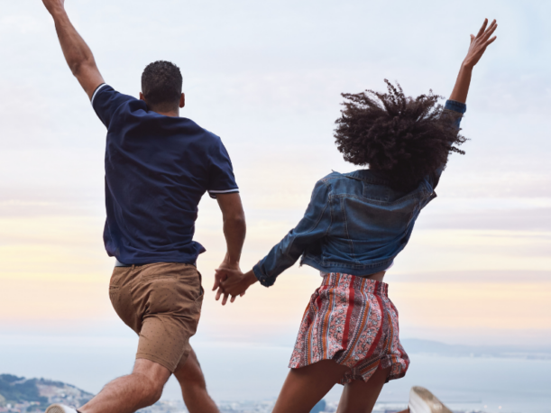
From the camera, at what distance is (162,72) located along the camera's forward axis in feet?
12.5

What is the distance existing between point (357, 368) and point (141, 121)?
1.61m

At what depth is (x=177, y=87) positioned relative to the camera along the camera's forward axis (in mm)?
3809

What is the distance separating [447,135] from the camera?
11.2 feet

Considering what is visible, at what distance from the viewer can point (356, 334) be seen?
3.23 meters

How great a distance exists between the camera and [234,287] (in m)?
3.98

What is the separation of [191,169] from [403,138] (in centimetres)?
107

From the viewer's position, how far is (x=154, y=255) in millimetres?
3605

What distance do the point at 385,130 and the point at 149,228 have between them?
126 cm

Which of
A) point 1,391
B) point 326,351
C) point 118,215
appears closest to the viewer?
point 326,351

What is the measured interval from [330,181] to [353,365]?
0.85 metres

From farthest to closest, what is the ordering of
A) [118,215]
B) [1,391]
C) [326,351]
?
[1,391], [118,215], [326,351]

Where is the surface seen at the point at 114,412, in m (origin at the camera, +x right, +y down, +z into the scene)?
(-0.68, 0.88, 3.10)

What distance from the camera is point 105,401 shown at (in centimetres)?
309

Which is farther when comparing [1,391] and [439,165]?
[1,391]

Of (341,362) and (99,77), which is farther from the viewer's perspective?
(99,77)

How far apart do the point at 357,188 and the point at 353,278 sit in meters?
0.42

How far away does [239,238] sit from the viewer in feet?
12.7

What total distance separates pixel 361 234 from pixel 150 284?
1.06 meters

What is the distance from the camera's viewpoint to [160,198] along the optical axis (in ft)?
11.8

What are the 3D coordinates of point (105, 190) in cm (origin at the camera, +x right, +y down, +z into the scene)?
(-90, -8, 388)

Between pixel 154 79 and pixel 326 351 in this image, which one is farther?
pixel 154 79

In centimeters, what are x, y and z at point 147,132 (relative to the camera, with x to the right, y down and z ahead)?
(-65, -38, 368)
